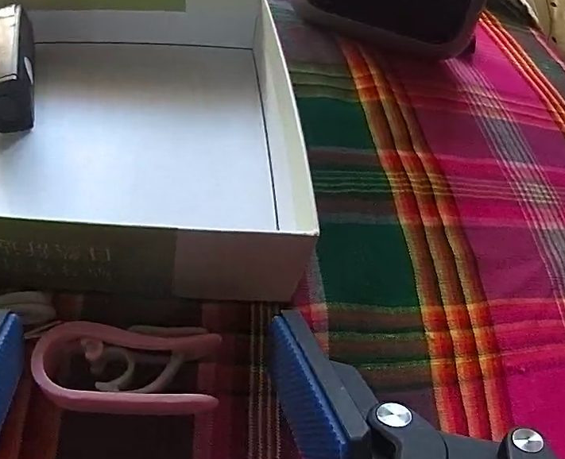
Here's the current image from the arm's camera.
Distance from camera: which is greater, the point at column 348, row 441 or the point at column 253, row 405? The point at column 253, row 405.
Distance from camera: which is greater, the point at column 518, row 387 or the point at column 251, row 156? The point at column 251, row 156.
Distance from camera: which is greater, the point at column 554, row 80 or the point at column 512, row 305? The point at column 554, row 80.
